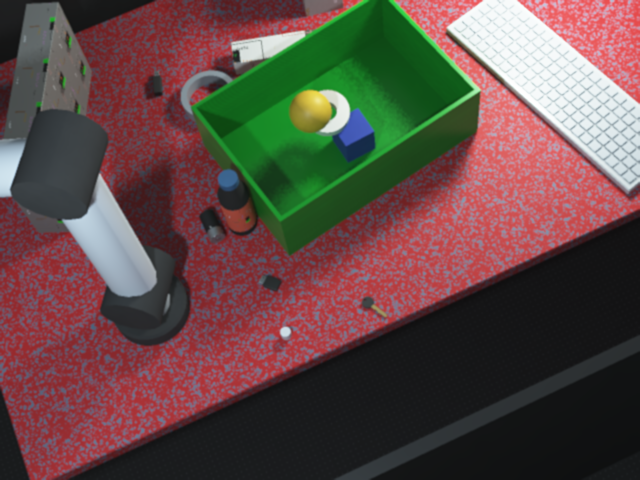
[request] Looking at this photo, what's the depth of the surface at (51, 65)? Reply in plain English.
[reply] Close to 1.65 metres.
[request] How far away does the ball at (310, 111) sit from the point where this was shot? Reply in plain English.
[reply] Approximately 1.61 metres.
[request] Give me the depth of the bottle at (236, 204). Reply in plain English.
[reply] 1.59 metres from the camera.
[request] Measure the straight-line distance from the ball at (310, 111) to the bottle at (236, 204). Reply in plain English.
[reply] Around 0.18 metres, point to point.
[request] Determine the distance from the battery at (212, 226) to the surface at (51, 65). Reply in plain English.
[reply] Straight line: 0.36 metres.
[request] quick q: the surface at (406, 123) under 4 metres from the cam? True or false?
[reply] True
